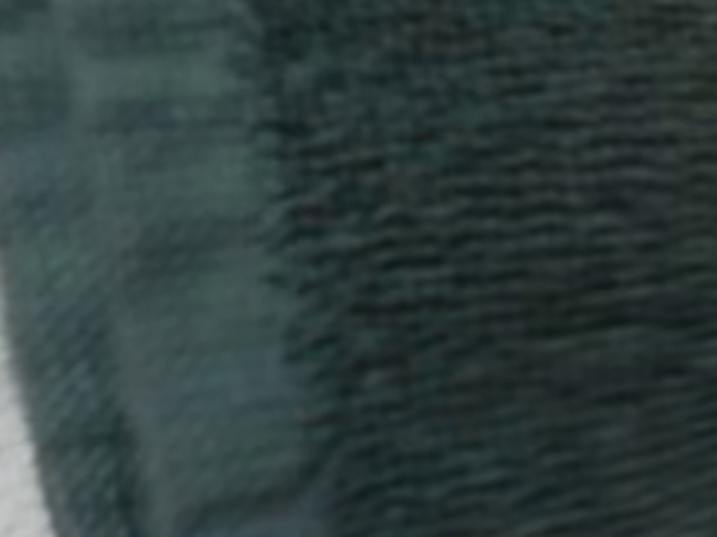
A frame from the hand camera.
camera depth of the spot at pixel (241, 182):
0.108 m
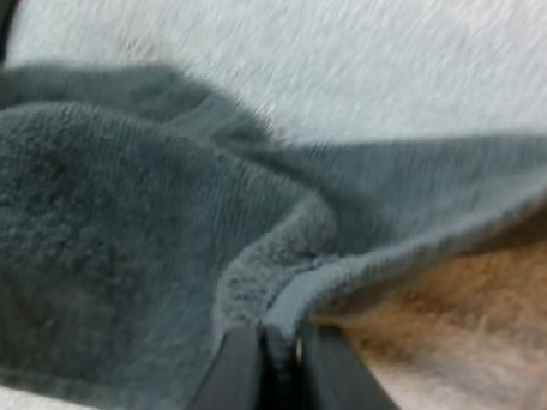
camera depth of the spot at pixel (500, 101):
0.340 m
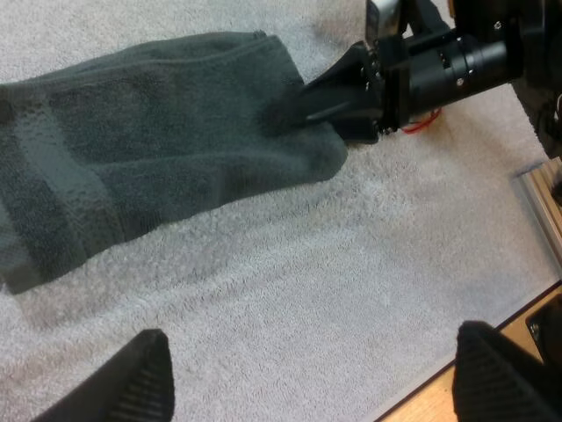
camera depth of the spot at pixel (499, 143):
0.621 m
